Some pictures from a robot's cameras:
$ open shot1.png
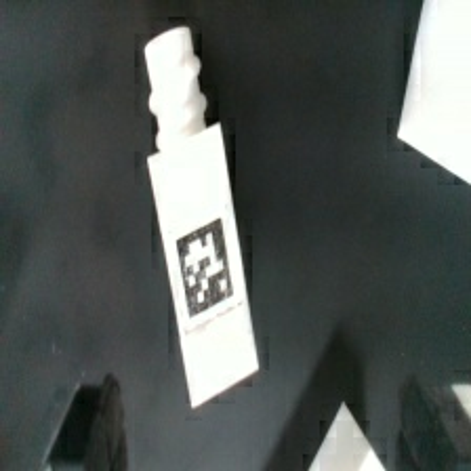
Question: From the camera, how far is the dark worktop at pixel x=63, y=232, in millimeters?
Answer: about 158 mm

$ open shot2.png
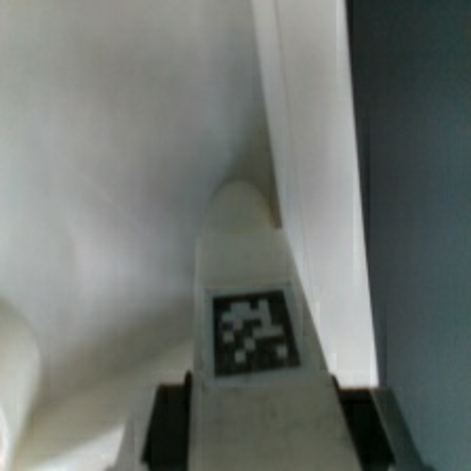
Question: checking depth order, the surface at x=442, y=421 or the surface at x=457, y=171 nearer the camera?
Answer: the surface at x=457, y=171

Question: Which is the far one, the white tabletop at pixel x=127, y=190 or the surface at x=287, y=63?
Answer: the white tabletop at pixel x=127, y=190

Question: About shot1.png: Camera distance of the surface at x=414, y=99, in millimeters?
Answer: about 178 mm

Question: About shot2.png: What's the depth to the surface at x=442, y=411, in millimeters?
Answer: about 169 mm

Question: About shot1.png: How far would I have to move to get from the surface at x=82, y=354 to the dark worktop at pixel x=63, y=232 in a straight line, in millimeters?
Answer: about 34 mm

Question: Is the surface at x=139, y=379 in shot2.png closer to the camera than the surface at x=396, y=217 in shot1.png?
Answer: yep

